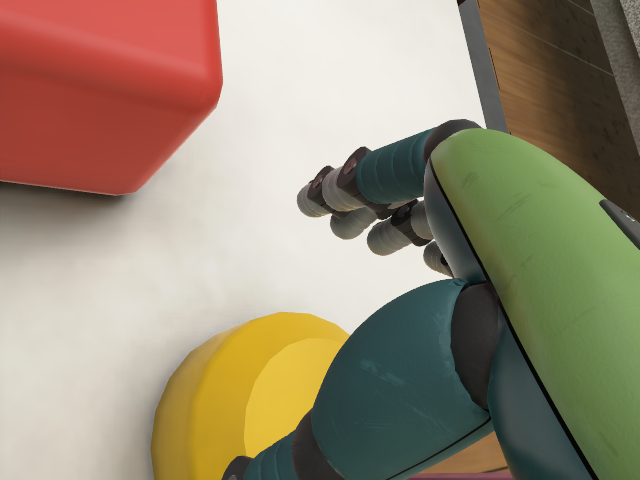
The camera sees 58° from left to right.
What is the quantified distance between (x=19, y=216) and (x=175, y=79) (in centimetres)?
13.4

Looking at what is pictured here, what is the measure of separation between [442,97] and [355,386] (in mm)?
536

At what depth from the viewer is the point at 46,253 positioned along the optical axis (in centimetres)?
31.7

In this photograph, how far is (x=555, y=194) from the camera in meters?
0.104

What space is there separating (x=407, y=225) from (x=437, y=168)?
9.0cm

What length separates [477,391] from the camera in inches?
3.78

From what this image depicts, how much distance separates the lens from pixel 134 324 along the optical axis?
33.4cm

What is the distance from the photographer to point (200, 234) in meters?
0.378

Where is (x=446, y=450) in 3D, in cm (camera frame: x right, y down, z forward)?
(2.3, 3.8, 10.4)

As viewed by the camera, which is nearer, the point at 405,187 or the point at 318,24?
the point at 405,187

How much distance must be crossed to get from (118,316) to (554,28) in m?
1.932

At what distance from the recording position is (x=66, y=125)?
25.8 cm

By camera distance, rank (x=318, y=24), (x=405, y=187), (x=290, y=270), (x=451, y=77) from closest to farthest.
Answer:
(x=405, y=187) → (x=290, y=270) → (x=318, y=24) → (x=451, y=77)

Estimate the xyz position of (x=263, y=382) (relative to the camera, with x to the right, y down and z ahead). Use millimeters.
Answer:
(-29, 72, 292)

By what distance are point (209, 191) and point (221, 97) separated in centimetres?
7.9

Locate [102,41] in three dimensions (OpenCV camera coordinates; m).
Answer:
(-0.087, -0.080, 0.231)

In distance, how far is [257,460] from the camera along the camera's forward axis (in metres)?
0.140

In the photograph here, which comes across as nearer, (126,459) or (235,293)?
(126,459)

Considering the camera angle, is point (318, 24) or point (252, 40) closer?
point (252, 40)

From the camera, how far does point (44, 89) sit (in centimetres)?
23.1

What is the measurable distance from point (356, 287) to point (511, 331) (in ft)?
1.170

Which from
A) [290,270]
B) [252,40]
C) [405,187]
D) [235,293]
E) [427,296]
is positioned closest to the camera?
[427,296]

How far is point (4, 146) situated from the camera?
0.881 feet
